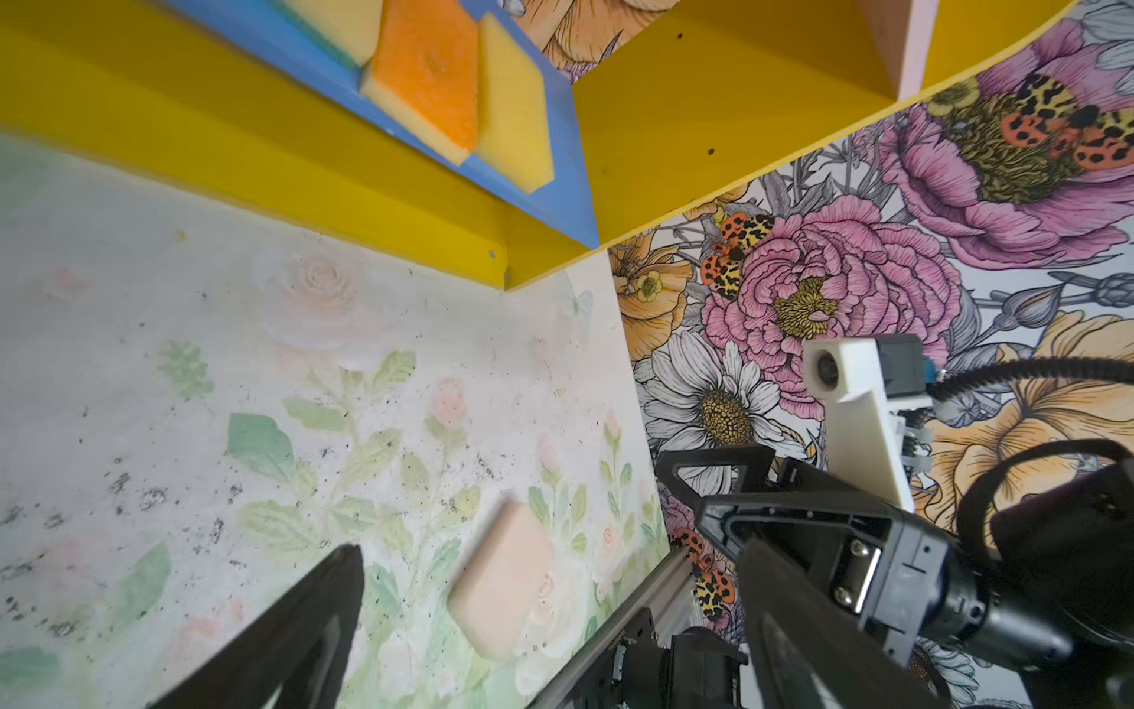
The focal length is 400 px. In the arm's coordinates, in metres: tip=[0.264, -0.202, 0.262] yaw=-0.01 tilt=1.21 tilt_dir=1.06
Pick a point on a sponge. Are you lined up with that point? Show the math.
Sponge: at (419, 75)
Where the gripper would land if lowered vertically: (205, 575)
Gap right in the picture ≈ -0.023 m (as if seen from straight overhead; perspective puts the point's pixel right of the landing spot)
Gap up in the picture ≈ 0.239 m
Picture right, in the arm's axes = (cos(yaw), sin(yaw)) = (cos(-0.01), sin(-0.01)) = (1.000, -0.010)
Picture up, in the arm's axes = (-sin(yaw), cos(yaw)) = (0.010, 1.000)
Move = gap right * picture right + gap up * picture up = -0.023 * (1.000, -0.010) + 0.239 * (0.010, 1.000) = (-0.021, 0.239) m
Goal = tip + move = (0.264, -0.202) + (-0.021, 0.239) = (0.243, 0.037) m
Distance to move = sqrt((-0.021)^2 + 0.239^2) = 0.240 m
Lined up (within 0.02 m)? 0.240 >= 0.02, so no
